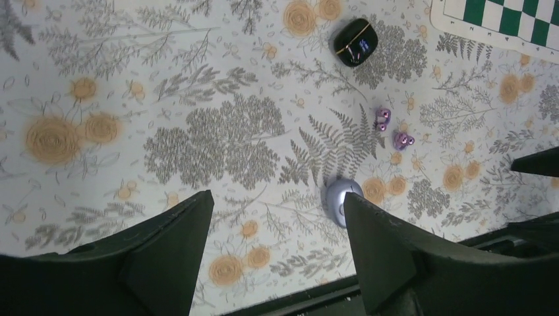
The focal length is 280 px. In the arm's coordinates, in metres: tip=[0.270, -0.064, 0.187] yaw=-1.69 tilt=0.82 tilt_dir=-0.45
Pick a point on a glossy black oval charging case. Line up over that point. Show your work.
Glossy black oval charging case: at (356, 41)
Going straight down, the gripper lands at: (226, 161)
Gap right in the picture ≈ 0.144 m
Gap up in the picture ≈ 0.137 m
Picture right, in the arm's axes = (cos(yaw), sin(yaw)) = (cos(-1.69), sin(-1.69)) = (-0.119, -0.993)
Picture up, in the arm's axes = (-sin(yaw), cos(yaw)) = (0.993, -0.119)
Move = gap right · picture right + gap up · picture up = 0.144 · (-0.119, -0.993) + 0.137 · (0.993, -0.119) = (0.119, -0.159) m
New position = tip + move = (0.270, -0.064) + (0.119, -0.159) = (0.389, -0.223) m
Length of the move = √(0.119² + (-0.159)²) = 0.199 m
Lined up before moving (within 0.02 m)? 0.199 ≥ 0.02, so no
